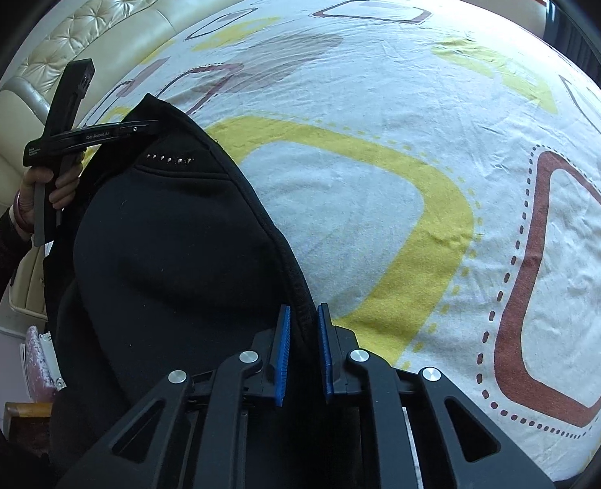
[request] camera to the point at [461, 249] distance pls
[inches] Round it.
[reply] 4 in.
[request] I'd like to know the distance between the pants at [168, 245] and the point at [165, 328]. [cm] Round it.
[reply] 5 cm.
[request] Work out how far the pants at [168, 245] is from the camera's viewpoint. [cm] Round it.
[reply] 14 cm.
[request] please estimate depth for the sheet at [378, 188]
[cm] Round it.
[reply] 14 cm.
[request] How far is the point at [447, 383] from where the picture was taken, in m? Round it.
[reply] 0.06 m.
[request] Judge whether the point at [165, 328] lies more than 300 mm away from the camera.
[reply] No.
